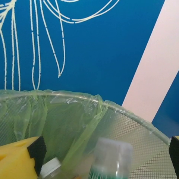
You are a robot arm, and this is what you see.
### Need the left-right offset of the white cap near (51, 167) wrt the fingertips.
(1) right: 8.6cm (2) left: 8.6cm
(2)

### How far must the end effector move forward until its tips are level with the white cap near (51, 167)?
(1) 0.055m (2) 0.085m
(2)

